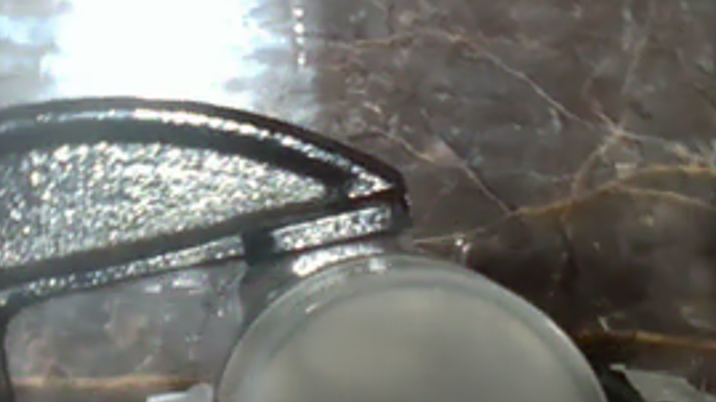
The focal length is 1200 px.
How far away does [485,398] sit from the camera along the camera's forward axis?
0.690 feet

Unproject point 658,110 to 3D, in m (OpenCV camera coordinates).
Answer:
(0.068, -0.021, 0.288)

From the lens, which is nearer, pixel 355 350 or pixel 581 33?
pixel 355 350

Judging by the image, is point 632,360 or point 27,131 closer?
point 27,131

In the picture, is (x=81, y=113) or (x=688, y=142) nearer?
(x=81, y=113)

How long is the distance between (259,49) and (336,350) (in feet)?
0.30

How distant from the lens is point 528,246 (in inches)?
11.25

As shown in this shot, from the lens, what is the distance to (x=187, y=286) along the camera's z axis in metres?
0.27

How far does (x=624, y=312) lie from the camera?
289 millimetres

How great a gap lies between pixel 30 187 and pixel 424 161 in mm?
90

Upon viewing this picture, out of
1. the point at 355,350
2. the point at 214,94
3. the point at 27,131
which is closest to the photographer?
the point at 355,350

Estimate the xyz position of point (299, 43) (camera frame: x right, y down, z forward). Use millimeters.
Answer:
(-13, -36, 276)

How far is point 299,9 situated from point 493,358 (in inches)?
4.05

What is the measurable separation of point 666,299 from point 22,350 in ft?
0.48

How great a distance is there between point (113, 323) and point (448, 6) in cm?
10.6

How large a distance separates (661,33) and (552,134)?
3.4 centimetres

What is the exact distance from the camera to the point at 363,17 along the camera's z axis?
278 mm

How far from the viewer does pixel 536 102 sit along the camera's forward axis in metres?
0.28

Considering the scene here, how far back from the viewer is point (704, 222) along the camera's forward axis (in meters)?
0.29

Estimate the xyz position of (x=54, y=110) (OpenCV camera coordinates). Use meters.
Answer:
(-0.065, -0.019, 0.254)

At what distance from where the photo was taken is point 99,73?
27.0cm

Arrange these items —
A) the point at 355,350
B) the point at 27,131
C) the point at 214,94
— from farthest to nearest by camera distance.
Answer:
the point at 214,94
the point at 27,131
the point at 355,350

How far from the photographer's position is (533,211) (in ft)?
0.94
